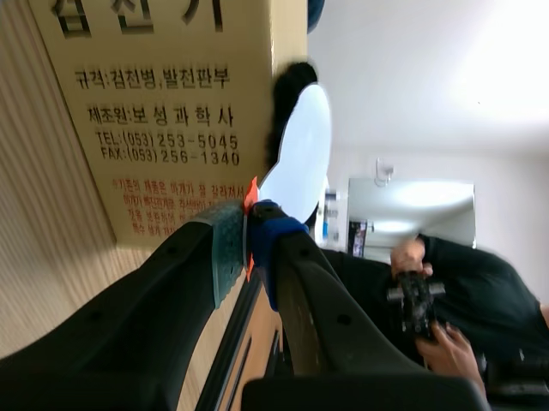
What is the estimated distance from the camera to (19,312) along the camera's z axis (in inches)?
5.94

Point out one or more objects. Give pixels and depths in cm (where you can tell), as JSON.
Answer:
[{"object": "paddle", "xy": [300, 154]}, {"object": "box", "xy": [162, 112], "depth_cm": 14.8}, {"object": "person", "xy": [455, 291]}]

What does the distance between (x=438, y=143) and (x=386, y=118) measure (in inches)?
19.09

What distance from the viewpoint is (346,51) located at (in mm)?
1528

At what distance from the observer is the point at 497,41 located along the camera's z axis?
131.3 centimetres

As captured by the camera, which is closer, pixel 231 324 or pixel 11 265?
pixel 11 265

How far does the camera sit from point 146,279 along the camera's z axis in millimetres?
74

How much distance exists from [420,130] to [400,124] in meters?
0.151

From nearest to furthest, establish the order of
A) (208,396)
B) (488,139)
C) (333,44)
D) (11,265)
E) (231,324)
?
(11,265), (208,396), (231,324), (333,44), (488,139)

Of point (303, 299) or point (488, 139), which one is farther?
point (488, 139)

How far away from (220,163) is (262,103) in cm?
3.5

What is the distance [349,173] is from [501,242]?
114.8 cm

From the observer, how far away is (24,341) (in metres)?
0.155

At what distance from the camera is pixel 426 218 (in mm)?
2899

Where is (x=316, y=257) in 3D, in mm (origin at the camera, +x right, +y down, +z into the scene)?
(10, 14, 90)

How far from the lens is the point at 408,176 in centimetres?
246.9

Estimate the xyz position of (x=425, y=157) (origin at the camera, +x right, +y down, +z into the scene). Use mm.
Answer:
(1069, -334, 2445)

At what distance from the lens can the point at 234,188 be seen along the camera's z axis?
158 mm
